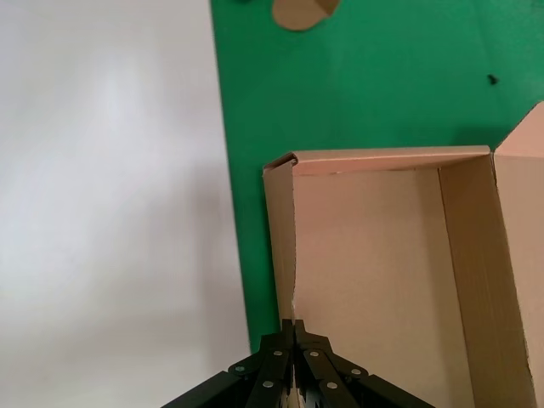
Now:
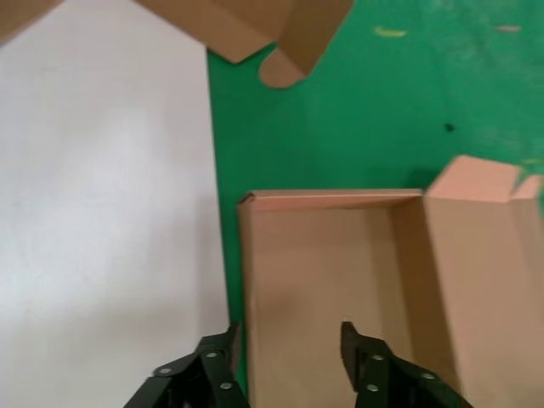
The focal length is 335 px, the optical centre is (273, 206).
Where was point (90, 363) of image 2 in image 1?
[80, 369]
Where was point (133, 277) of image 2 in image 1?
[129, 262]
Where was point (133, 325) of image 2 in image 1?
[132, 321]
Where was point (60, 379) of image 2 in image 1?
[43, 391]
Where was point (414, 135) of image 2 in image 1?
[453, 88]
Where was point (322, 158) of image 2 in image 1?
[350, 115]
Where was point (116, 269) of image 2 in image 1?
[107, 253]
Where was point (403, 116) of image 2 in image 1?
[440, 66]
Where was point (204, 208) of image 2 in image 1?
[213, 176]
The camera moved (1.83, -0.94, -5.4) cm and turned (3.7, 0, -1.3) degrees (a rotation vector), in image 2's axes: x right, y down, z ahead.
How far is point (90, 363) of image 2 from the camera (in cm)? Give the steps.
In image 1: (80, 369)
Lens distortion: small
Corrected for the turn = (80, 369) rotated by (-3.7, 0, 1.3) degrees = (69, 392)
Disparity in y = 392 - 363 = 29 px
Pixels from centre = 392 - 206 = 186 px
Depth = (focal length * move down - pixels from centre * move ahead) / disparity = (335 * (-0.94) - 186 * (-5.4)) / 29 = (-314.9 - (-1004.4)) / 29 = 689.5 / 29 = 23.8 cm
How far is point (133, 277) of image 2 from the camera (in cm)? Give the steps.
In image 1: (129, 262)
Lens distortion: small
Corrected for the turn = (129, 262) rotated by (-3.7, 0, 1.3) degrees = (126, 281)
Disparity in x = 126 - 133 = -7 px, too small to triangulate
Depth ≈ 26.4 cm
